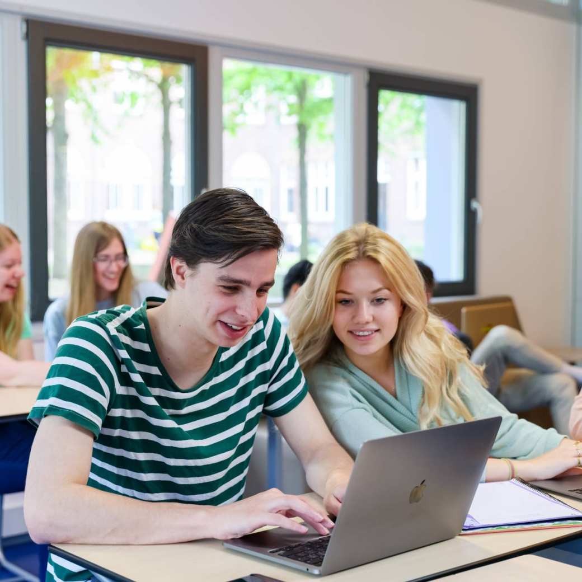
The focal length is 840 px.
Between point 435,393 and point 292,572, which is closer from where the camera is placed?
point 292,572

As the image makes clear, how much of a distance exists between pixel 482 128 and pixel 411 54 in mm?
809

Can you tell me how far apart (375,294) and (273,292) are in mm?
2716

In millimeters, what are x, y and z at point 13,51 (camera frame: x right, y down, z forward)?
(-1214, -1047, 3695)

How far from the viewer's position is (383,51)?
5020 mm

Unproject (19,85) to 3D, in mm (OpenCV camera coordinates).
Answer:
(-1198, -904, 3721)

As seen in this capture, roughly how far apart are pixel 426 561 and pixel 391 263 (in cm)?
88

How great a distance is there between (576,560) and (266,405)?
71cm

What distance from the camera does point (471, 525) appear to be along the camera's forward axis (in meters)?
1.50

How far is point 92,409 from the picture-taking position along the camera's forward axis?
4.68ft

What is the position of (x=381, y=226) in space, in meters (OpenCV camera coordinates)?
(0.57, -0.40, 5.26)

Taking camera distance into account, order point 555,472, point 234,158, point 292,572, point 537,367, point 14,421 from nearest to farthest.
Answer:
1. point 292,572
2. point 555,472
3. point 14,421
4. point 537,367
5. point 234,158

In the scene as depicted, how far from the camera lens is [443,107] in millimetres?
5586

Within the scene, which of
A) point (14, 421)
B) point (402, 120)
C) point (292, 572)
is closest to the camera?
point (292, 572)

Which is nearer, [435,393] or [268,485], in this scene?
[435,393]

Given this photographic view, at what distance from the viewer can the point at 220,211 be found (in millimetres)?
1523

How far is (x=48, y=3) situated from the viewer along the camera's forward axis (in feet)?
12.2

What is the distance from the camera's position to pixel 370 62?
4.96 metres

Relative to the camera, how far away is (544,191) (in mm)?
6078

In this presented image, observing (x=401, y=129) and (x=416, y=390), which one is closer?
(x=416, y=390)

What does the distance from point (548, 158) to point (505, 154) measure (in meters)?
0.45

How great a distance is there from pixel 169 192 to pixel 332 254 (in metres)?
2.39

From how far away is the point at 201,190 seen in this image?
433 cm
